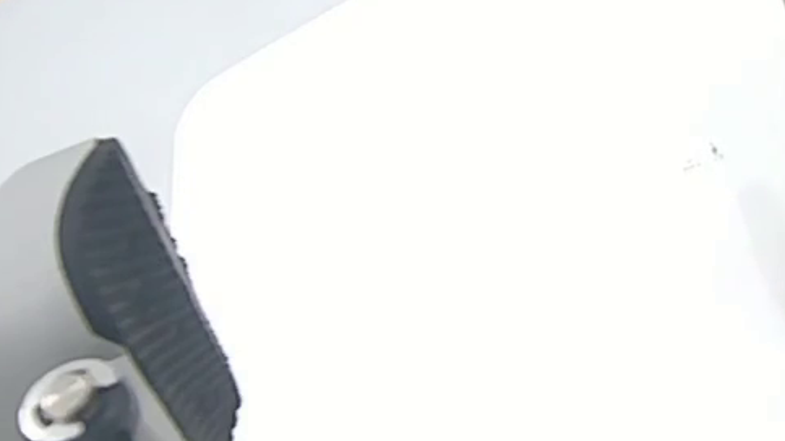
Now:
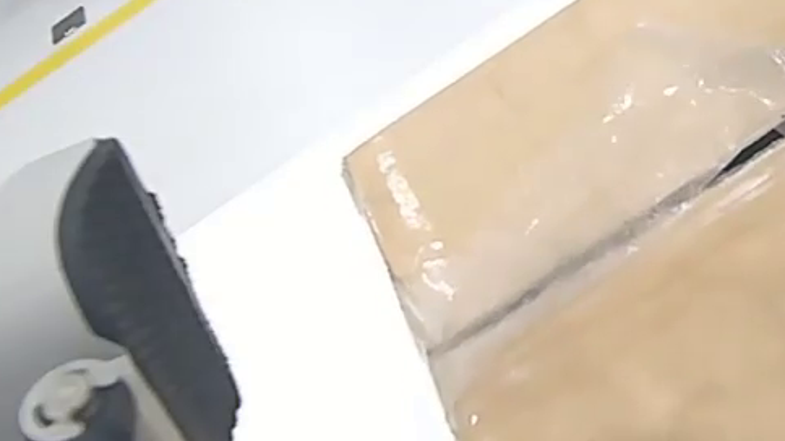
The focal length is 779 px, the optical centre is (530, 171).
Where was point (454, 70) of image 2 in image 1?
out of view
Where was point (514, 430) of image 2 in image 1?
out of view
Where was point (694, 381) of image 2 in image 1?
out of view
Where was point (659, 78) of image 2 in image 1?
out of view
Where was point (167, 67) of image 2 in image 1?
out of view
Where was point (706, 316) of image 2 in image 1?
out of view
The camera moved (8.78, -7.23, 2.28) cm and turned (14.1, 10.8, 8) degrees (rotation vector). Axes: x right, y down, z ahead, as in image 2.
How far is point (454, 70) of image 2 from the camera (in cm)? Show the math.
In image 1: out of view, so can't triangulate
Estimated depth ≈ 58.1 cm
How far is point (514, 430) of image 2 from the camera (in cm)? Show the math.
In image 1: out of view, so can't triangulate
Estimated depth ≈ 23.1 cm
